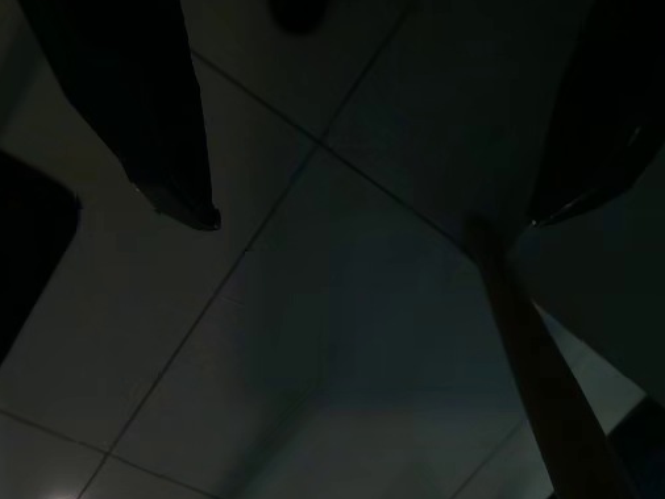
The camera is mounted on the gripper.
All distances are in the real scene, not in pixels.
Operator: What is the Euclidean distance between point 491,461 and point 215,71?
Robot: 760 mm
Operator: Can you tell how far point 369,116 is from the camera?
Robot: 667 mm
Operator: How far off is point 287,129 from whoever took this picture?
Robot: 659 mm
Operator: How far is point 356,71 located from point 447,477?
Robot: 672 mm
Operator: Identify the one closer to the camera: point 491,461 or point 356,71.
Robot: point 356,71
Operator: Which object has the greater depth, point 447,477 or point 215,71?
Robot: point 447,477
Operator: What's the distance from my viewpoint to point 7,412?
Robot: 743 mm
